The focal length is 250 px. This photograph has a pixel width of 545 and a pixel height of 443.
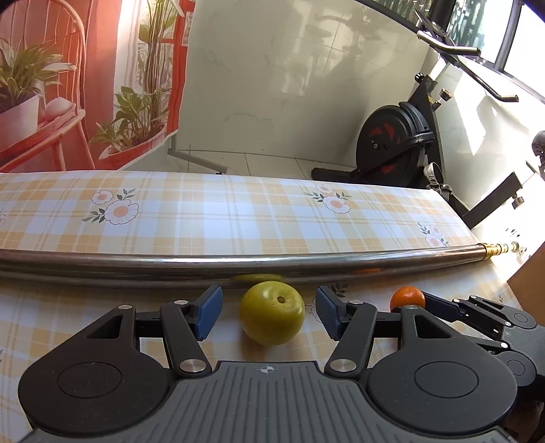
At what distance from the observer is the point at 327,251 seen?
268 mm

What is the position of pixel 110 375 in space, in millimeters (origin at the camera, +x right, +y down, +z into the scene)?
(-40, 37, 49)

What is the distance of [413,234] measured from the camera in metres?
0.332

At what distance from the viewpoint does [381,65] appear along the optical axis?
3.549 feet

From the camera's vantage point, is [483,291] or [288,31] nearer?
[483,291]

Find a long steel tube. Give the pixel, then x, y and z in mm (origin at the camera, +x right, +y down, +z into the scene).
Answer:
[238, 264], at (-22, 26, 194)

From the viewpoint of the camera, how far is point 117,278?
16.9 cm

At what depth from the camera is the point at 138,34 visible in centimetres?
50.5

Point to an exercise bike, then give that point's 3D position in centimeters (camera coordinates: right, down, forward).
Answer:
[402, 147], at (58.3, -36.3, 95.3)

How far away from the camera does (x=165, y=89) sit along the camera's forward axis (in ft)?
2.534

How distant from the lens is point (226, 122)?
118.5 cm

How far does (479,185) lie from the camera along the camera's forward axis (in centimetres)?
83.4

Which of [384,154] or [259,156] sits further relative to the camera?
[259,156]

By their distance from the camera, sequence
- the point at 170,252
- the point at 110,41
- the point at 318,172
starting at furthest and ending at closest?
the point at 318,172 > the point at 110,41 > the point at 170,252

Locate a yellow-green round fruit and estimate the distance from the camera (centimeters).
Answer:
[271,312], 16.1 centimeters

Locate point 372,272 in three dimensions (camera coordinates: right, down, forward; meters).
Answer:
(0.103, 0.041, 0.236)

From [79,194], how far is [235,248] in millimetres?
203

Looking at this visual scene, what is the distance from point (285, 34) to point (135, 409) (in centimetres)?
128.8

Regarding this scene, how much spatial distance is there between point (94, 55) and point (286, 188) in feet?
1.976

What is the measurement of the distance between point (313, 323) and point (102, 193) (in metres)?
0.267
